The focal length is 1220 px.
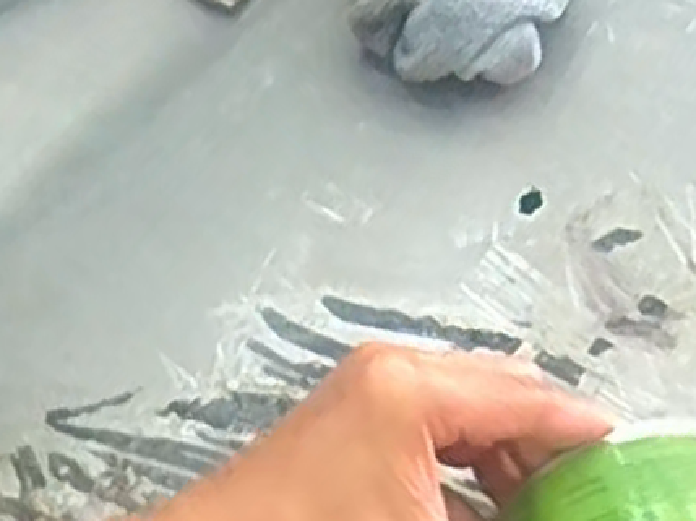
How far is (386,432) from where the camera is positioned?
34.1 cm

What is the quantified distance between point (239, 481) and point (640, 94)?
386mm

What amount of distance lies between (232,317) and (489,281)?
0.401ft

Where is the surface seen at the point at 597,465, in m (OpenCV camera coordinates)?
(0.076, 0.062, 0.364)

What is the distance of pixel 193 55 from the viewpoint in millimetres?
701

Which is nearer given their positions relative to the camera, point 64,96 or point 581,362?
point 581,362

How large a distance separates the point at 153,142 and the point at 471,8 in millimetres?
182

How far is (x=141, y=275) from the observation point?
602mm

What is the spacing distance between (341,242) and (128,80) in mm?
175

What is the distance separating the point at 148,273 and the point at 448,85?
194mm

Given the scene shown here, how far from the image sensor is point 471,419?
0.349m

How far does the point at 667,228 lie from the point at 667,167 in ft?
0.132

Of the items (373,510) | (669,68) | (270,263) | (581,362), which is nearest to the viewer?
(373,510)

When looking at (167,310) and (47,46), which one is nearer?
(167,310)

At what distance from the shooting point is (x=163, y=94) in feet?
2.245

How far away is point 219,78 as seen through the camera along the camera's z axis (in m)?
0.687

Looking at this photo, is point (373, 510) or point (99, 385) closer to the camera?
point (373, 510)

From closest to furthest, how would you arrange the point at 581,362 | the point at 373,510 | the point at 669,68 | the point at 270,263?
the point at 373,510
the point at 581,362
the point at 270,263
the point at 669,68

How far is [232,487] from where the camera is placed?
1.141 ft

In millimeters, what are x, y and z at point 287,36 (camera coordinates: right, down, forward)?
(-34, -128, 712)

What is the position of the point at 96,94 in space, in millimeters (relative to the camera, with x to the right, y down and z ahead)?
(-138, -91, 687)

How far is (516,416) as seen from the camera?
1.165ft

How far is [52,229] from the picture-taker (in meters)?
0.627
